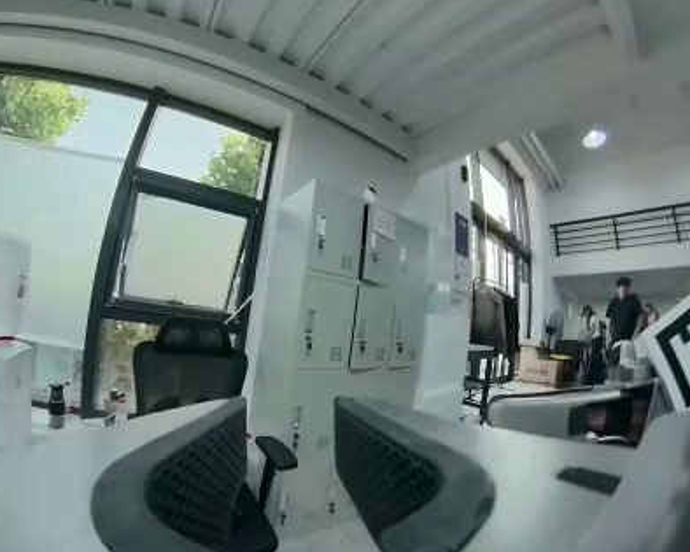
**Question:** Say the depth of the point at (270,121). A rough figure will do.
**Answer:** 1.8 meters

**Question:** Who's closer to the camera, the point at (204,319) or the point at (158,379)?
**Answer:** the point at (158,379)

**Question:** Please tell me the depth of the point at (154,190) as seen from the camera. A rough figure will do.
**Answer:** 1.4 meters

